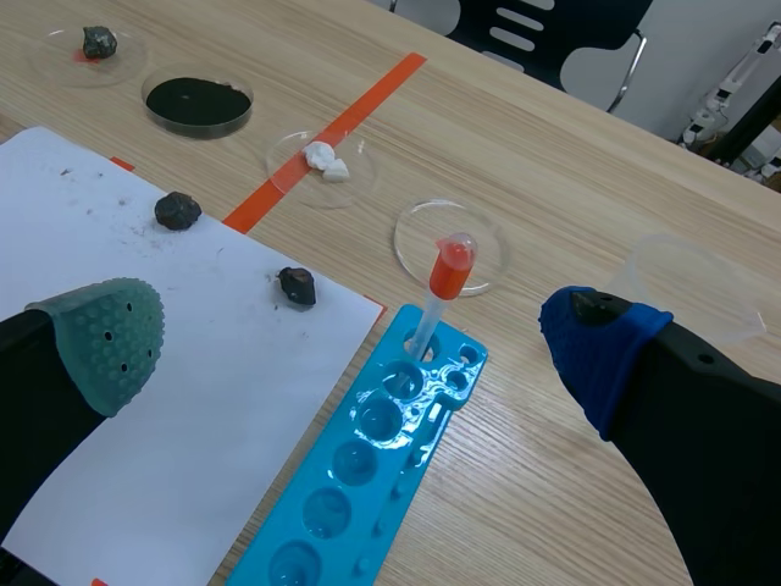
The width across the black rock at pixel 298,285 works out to 2.2 cm.
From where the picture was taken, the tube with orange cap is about 15.9 cm away.
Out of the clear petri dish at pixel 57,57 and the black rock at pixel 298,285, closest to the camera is the black rock.
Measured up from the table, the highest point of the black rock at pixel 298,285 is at 2.1 cm.
